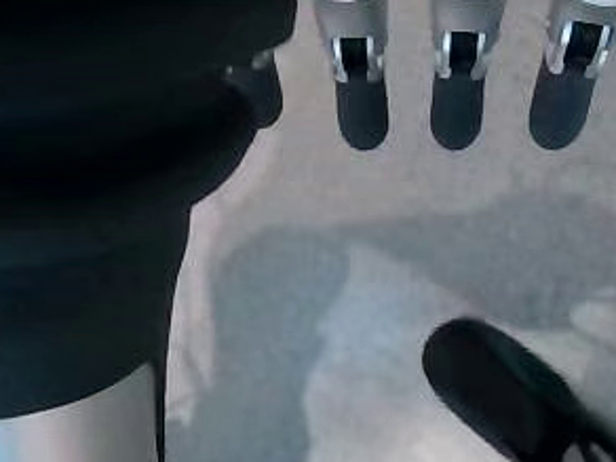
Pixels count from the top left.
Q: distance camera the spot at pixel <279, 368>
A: 0.527 m
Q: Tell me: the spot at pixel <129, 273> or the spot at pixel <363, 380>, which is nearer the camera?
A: the spot at pixel <129, 273>
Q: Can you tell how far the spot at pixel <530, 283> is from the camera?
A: 0.465 m
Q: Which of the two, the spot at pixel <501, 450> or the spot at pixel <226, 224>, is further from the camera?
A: the spot at pixel <226, 224>
